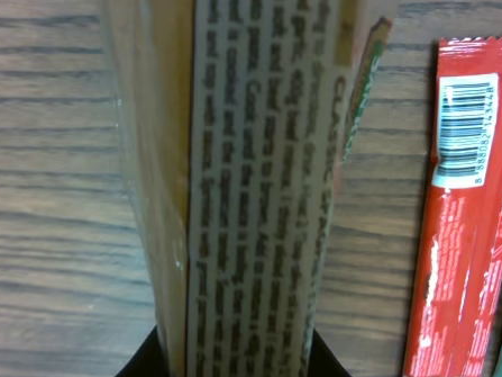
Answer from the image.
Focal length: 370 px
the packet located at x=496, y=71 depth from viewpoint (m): 0.102
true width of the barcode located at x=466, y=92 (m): 0.016
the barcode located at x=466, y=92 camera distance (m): 0.104
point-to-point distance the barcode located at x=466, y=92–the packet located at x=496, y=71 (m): 0.010
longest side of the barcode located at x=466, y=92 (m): 0.034
